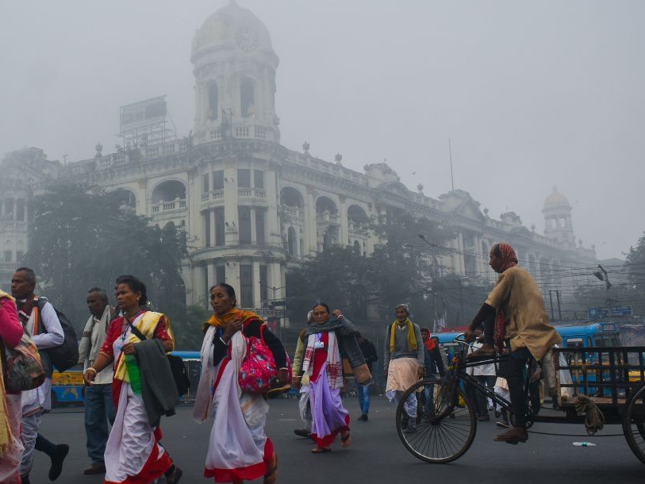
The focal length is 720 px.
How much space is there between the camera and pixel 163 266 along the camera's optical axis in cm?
3592

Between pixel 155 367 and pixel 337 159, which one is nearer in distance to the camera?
pixel 155 367

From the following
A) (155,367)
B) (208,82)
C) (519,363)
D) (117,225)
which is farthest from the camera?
(208,82)

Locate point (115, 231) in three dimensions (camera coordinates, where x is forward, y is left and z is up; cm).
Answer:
(3551, 1046, 54)

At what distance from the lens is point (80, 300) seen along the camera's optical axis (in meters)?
35.3

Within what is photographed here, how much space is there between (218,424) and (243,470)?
0.39 metres

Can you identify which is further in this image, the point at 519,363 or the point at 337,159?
the point at 337,159

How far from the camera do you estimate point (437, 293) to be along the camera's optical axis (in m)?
47.3

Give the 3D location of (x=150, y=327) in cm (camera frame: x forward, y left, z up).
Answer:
(539, 132, -65)

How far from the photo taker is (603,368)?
6198mm

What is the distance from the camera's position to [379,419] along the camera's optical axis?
44.0ft

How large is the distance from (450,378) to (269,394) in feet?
5.73

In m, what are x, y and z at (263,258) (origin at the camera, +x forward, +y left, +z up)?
(40.15, 3.31, -0.91)

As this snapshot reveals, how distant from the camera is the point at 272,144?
41.6 m

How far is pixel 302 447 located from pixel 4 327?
488 centimetres

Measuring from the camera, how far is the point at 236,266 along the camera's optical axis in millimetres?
39915

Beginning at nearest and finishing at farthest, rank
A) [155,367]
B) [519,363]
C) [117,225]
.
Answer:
[155,367]
[519,363]
[117,225]

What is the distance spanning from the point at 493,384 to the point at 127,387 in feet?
30.0

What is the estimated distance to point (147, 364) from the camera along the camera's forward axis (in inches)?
201

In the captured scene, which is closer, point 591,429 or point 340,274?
point 591,429

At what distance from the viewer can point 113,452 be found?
504 cm

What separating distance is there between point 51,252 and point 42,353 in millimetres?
34021

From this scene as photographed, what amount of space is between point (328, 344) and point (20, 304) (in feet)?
13.7
